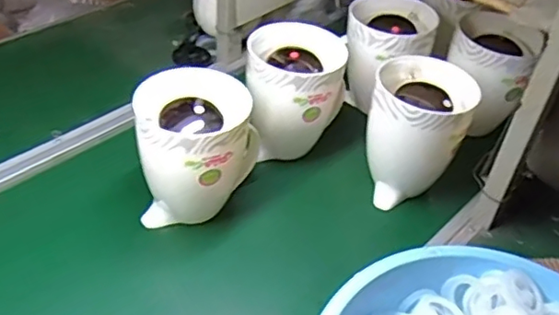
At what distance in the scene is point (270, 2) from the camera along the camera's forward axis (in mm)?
1238

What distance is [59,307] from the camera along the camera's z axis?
81.0cm

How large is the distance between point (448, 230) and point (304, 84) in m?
0.318

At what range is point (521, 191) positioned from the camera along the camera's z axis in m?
0.963

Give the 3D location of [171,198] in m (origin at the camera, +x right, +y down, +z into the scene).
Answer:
(-0.150, 0.057, 0.822)

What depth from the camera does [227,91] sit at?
0.804m

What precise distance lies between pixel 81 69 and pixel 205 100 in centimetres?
50.5

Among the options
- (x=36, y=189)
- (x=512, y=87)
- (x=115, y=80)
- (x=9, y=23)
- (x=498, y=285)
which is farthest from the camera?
(x=9, y=23)

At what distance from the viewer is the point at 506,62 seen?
94.0 cm

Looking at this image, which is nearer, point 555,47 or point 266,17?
point 555,47

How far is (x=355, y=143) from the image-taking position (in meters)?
0.998

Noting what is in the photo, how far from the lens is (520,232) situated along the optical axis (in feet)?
2.949

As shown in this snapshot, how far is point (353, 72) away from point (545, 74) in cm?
40.9

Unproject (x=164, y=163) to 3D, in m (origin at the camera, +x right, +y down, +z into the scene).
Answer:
(-0.147, 0.008, 0.758)

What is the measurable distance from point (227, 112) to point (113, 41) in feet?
1.745

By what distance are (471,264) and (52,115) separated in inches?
29.87

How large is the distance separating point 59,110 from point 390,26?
2.005ft

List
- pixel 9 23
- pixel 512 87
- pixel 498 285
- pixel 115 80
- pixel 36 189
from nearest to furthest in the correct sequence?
pixel 498 285 → pixel 36 189 → pixel 512 87 → pixel 115 80 → pixel 9 23

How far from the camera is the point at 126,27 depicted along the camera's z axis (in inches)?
48.37

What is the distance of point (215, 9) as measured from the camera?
1148mm

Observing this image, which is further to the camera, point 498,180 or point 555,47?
point 498,180

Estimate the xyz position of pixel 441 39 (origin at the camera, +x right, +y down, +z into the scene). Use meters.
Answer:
(0.309, -0.226, 1.112)

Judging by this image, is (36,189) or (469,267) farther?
(36,189)
